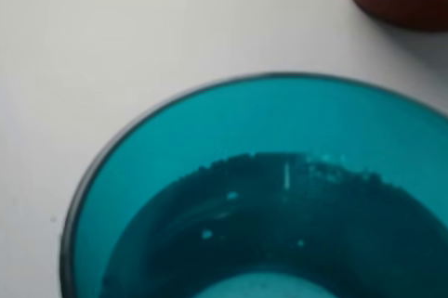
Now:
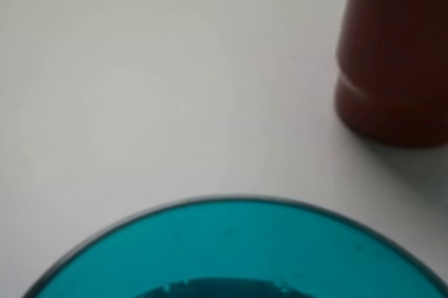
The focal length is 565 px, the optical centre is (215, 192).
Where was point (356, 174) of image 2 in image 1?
[372, 57]
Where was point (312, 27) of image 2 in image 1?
out of view
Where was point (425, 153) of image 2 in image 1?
[441, 36]
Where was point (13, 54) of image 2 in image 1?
out of view
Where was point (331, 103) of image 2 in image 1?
out of view
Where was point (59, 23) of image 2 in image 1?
out of view
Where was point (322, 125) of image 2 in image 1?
[336, 8]
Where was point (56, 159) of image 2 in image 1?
[57, 42]
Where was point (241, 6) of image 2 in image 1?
out of view
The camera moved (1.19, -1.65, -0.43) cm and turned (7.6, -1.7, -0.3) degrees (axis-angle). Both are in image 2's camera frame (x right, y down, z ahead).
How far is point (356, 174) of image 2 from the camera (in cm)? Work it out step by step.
In image 1: (372, 57)
Lens distortion: small
Corrected for the turn = (372, 57) rotated by (-7.6, 1.7, 0.3) degrees = (387, 134)
Parallax in y = 134 - 174 = -40 px
Pixels from centre = 134 - 192 = -58 px
Depth = (focal length × move down - pixels from centre × move ahead) / parallax = (565 × (-1.65) - (-58) × (-0.43)) / (-40) = (-932.25 - 24.94) / (-40) = -957.19 / (-40) = 23.9 cm
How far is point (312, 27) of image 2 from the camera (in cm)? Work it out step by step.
In image 1: out of view, so can't triangulate
Depth by eye ≈ 32.5 cm
